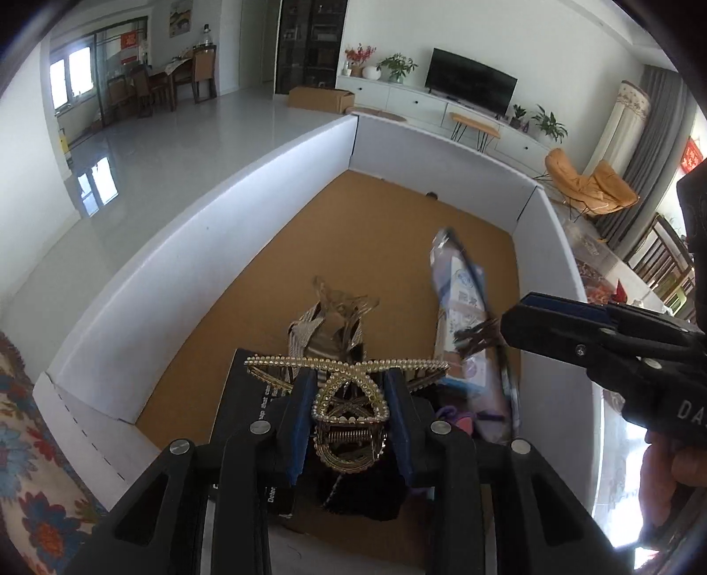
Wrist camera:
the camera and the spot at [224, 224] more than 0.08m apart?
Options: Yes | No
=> Yes
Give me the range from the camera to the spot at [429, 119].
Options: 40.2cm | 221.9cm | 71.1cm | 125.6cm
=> 221.9cm
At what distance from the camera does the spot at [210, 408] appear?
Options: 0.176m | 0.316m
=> 0.176m
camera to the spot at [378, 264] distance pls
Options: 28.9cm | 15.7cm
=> 28.9cm
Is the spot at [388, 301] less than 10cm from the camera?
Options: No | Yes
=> No
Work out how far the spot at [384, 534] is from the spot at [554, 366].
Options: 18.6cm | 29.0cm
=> 18.6cm
